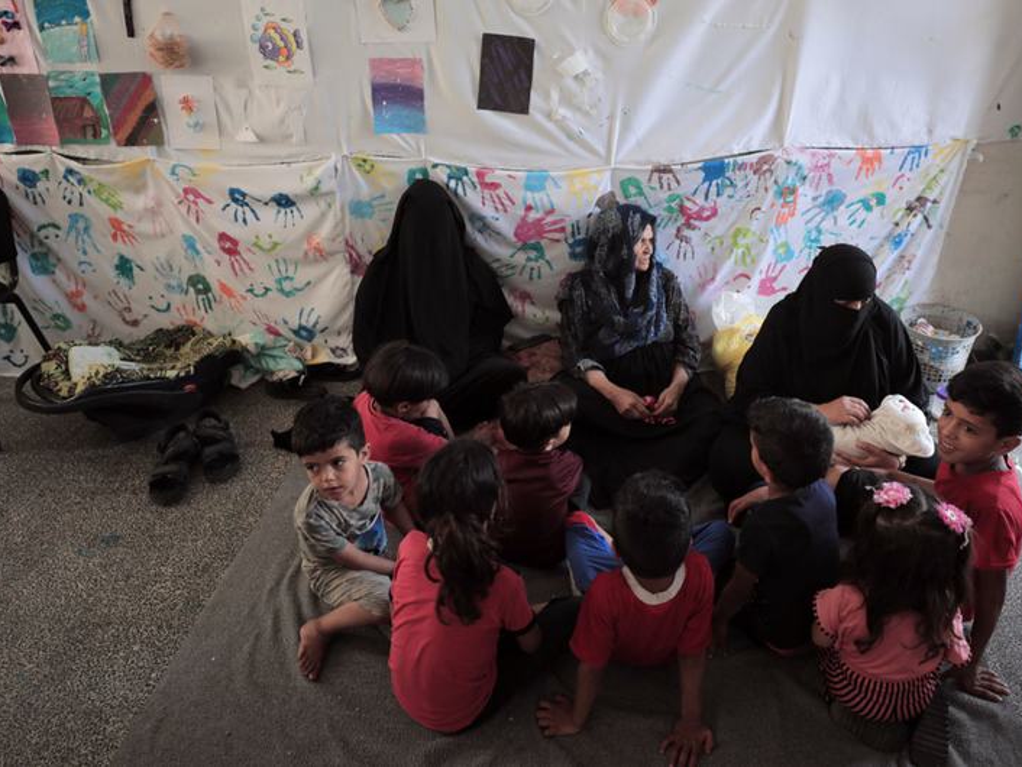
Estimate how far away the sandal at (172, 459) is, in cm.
262.1
